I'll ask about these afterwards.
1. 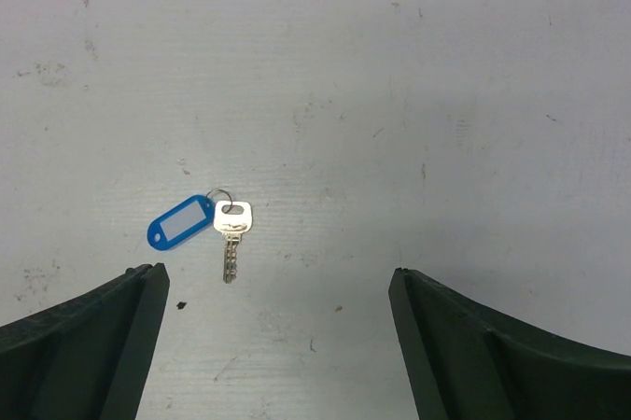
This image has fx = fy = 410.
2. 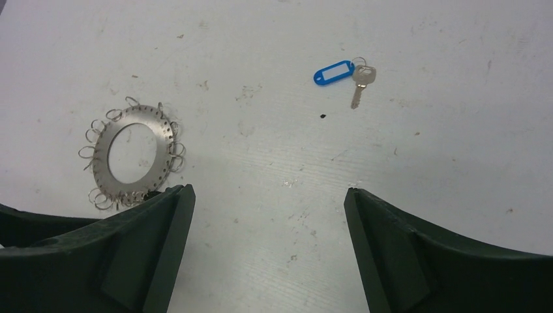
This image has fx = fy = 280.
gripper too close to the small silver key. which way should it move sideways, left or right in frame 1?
right

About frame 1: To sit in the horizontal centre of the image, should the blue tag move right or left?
right

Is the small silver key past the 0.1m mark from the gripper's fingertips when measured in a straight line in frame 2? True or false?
true

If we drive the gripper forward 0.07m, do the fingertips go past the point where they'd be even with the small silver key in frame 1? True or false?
false

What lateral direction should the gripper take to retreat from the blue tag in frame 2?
left

